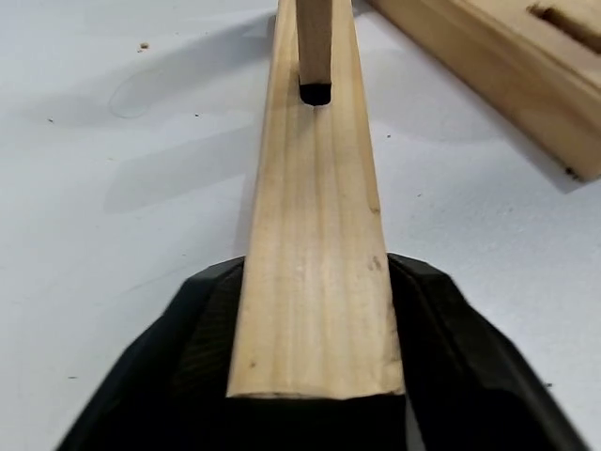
> Checking: how far is the loose leg at [317, 254] from my camera right now? [mm] Use a full sentence.
The distance from the camera to the loose leg at [317, 254] is 77 millimeters.
> Give me the range from the camera to pixel [409, 198]. [mm] Tell me briefly.
The depth of pixel [409, 198] is 107 millimeters.
> Range to pixel [60, 420]? [mm] Tell me briefly.
The depth at pixel [60, 420] is 76 millimeters.
> What is the distance between the camera and pixel [548, 197]? [mm] Tell me briefly.
Pixel [548, 197] appears at a camera distance of 108 millimeters.
> How far does pixel [292, 365] lie from the point of view of this shot? [mm] Tell me briefly.
The depth of pixel [292, 365] is 63 millimeters.
> Could you tell me how far apart pixel [409, 198] and the loose leg at [317, 254] really are? [mm] Use a full sentence.
The direct distance between pixel [409, 198] and the loose leg at [317, 254] works out to 50 millimeters.
